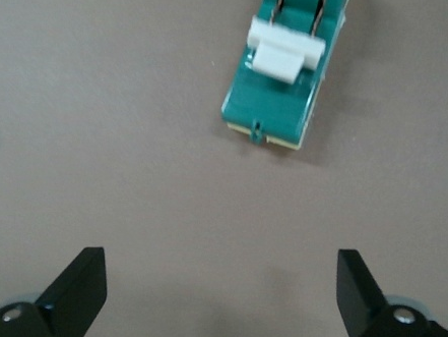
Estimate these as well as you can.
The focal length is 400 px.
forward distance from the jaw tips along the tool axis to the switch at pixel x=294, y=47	3.9 cm.
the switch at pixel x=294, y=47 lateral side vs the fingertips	Right.
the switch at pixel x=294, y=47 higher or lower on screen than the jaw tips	Higher.
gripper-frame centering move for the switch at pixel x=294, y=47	Right 3.4 cm, up 9.6 cm.
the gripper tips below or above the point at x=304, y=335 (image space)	Above.
